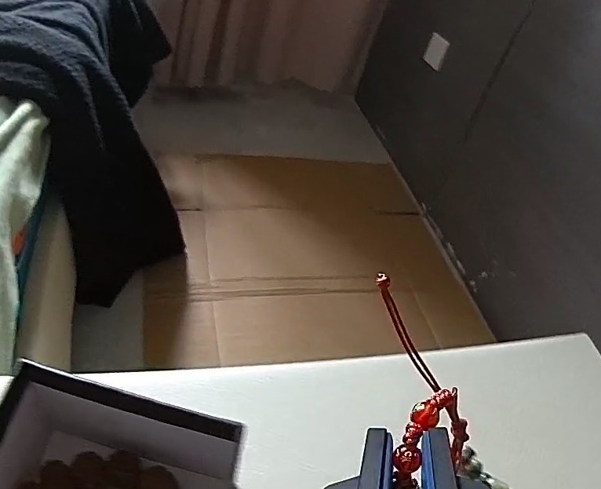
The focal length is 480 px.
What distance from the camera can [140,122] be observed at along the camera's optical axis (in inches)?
51.73

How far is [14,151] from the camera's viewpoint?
40.7 cm

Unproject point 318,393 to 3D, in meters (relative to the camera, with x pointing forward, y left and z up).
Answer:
(0.264, -0.009, -0.084)

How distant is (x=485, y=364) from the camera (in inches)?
11.77

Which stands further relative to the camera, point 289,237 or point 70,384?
point 289,237

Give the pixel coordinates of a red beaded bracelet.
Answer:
[427, 419]

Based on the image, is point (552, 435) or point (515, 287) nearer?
point (552, 435)

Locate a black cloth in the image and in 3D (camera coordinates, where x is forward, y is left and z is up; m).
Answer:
[85, 85], at (0.547, 0.277, 0.204)

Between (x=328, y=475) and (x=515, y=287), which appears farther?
(x=515, y=287)

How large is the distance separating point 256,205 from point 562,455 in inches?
37.14

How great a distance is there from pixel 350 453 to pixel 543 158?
77.9cm

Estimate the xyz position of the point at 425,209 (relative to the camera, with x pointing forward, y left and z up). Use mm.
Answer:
(1226, -322, 93)

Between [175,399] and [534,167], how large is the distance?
826mm

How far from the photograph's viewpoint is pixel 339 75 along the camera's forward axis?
1.548 meters

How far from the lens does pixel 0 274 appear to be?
334mm

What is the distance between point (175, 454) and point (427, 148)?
3.778ft

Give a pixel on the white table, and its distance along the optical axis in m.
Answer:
(556, 399), 0.284 m

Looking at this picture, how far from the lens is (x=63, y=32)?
57.6 cm

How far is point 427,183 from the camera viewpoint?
1.222 meters

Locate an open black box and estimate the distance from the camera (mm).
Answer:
(30, 439), 184 mm

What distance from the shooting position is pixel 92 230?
2.241 feet
